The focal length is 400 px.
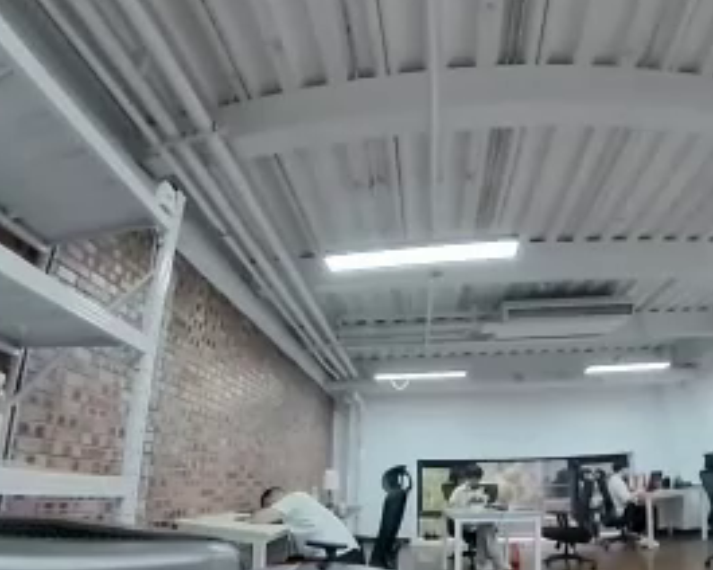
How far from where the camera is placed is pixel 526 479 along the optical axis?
175.80 inches

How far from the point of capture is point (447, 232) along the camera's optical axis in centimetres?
315.7

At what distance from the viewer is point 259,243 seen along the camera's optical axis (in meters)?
3.01

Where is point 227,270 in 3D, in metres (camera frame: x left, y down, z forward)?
(0.949, -0.125, 2.917)

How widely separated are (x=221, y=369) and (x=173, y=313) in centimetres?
67.0

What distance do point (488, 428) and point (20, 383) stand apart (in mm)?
4742

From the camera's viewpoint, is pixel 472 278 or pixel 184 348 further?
pixel 472 278

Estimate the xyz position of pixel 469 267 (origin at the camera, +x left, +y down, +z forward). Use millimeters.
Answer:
(-893, -150, 3199)

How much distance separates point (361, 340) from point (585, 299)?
241.4cm

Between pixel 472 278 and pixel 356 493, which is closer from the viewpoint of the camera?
pixel 472 278

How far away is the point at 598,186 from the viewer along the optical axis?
2579 mm

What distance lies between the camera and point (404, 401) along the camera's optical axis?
4.93 meters

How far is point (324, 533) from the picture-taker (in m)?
2.09

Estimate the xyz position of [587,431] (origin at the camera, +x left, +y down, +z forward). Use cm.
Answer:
(-289.2, 171.0, 444.4)

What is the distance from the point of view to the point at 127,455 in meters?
0.94

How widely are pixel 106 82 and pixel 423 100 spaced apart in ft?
4.51

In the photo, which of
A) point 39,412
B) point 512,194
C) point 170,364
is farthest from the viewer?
point 512,194

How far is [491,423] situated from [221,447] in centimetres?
341.6

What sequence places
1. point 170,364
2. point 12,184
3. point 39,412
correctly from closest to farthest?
point 12,184 < point 39,412 < point 170,364

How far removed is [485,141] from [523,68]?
20.99 inches

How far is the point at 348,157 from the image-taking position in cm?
247.5

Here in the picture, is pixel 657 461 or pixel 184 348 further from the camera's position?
pixel 657 461

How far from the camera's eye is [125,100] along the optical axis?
1.57 meters
